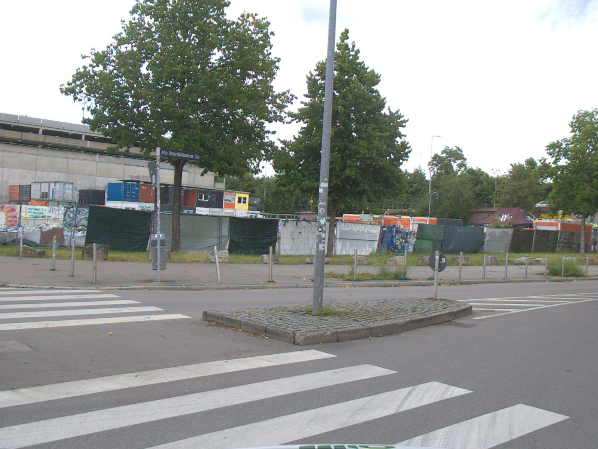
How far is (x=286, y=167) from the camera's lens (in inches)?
1150

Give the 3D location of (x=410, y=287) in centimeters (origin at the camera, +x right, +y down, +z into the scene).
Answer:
(333, 180, 1792)

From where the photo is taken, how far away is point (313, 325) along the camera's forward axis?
8819mm

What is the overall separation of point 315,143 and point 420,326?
17.3 meters

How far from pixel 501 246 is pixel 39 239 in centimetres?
3093

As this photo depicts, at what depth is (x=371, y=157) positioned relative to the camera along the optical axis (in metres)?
26.1

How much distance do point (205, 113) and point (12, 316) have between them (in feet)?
43.1

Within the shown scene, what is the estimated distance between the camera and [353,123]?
27.3 metres

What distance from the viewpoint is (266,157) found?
25.0 metres

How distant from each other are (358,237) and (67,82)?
18265 mm

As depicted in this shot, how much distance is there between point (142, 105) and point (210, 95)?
8.13ft

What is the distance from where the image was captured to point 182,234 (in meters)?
28.1

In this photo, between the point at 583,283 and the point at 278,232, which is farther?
the point at 278,232

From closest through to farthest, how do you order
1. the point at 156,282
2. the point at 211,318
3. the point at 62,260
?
the point at 211,318 → the point at 156,282 → the point at 62,260

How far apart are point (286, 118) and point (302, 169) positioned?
116 inches

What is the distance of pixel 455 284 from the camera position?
65.1 feet

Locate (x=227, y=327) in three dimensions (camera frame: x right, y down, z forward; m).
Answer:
(-1.12, 1.54, 9.52)

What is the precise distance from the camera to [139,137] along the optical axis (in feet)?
71.8

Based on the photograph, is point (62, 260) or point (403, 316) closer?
point (403, 316)

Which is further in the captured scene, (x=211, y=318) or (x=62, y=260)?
(x=62, y=260)

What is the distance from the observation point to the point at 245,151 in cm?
2313

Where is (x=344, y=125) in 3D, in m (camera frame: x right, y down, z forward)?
(2.09, -4.30, 27.45)

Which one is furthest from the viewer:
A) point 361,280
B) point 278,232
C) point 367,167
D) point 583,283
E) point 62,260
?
point 278,232
